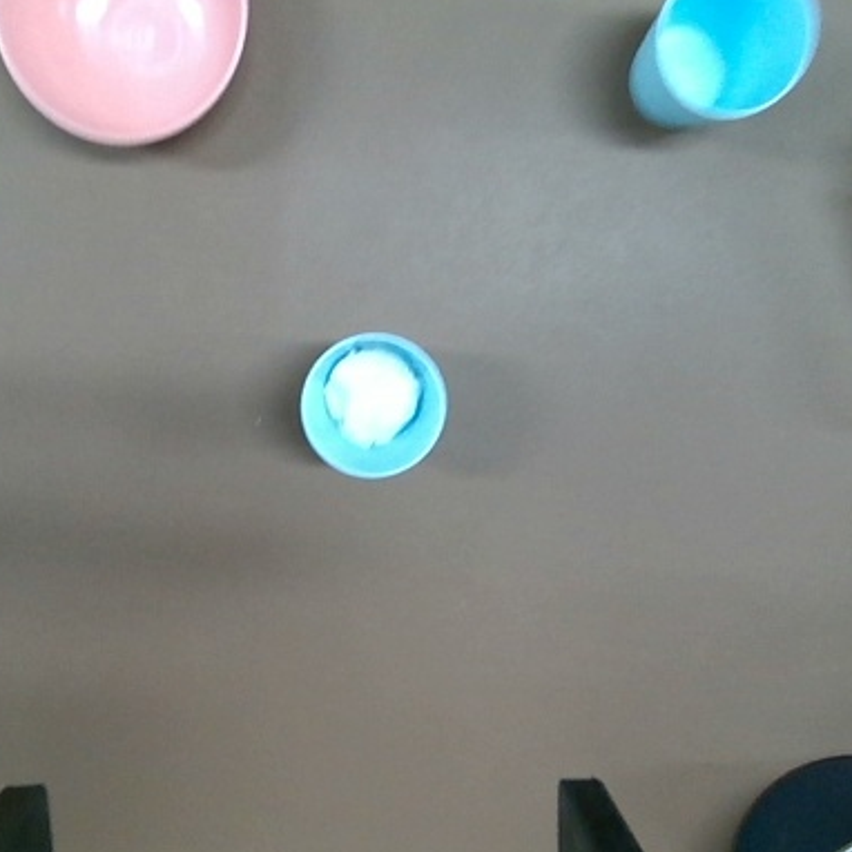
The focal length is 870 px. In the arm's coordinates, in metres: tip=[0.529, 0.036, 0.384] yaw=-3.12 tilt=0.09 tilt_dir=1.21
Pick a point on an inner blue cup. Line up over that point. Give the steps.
Inner blue cup: pixel (366, 462)
Where the gripper would land: (360, 458)
Error right in the image ~ 0.004 m
Error up in the image ~ -0.003 m
Image right, in the arm's axes = (cos(yaw), sin(yaw)) = (cos(-3.12), sin(-3.12)) = (-1.000, -0.022)
Image up, in the arm's axes = (-sin(yaw), cos(yaw)) = (0.022, -1.000)
Move = error right * image right + error up * image up = 0.004 * (-1.000, -0.022) + (-0.003) * (0.022, -1.000) = (-0.004, 0.003) m
Goal = tip + move = (0.529, 0.036) + (-0.004, 0.003) = (0.525, 0.039) m
Length of the move = sqrt((-0.004)**2 + 0.003**2) = 0.005 m
Lined up before the move (within 0.02 m)? 0.005 < 0.02, so yes
